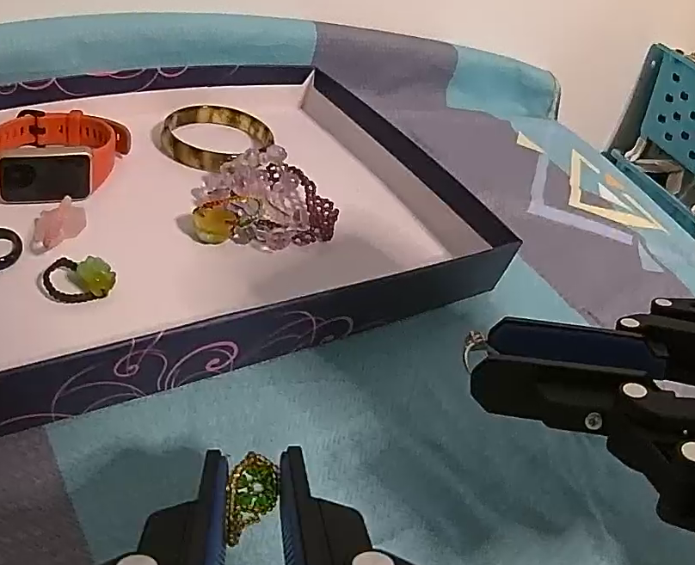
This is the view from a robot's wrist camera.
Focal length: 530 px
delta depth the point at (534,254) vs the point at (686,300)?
133 mm.
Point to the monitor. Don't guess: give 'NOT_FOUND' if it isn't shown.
NOT_FOUND
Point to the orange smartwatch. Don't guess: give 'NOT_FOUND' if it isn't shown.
(46,158)
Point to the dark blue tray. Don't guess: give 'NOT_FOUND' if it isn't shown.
(72,404)
